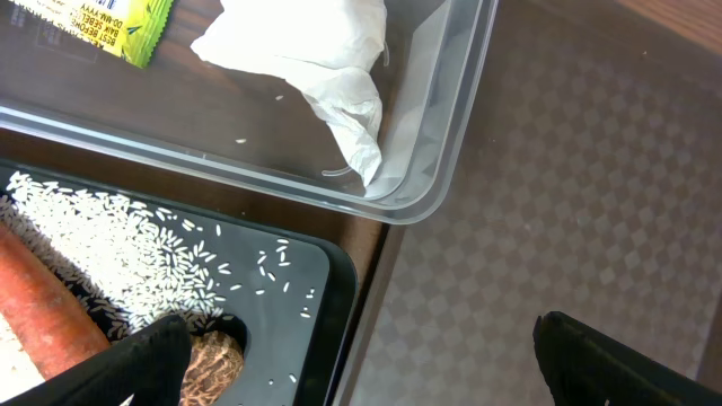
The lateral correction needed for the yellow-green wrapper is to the left.
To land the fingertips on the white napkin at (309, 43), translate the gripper 30 millimeters to the left, 63 millimeters up and 152 millimeters forward.
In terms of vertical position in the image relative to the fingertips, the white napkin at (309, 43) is further up.
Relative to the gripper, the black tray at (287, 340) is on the left.
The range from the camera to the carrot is 177 millimeters.
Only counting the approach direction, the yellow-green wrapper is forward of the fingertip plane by 137 millimeters.
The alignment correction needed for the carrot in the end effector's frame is 147 millimeters to the left and 64 millimeters down.
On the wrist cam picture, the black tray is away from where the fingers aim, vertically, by 103 millimeters down.
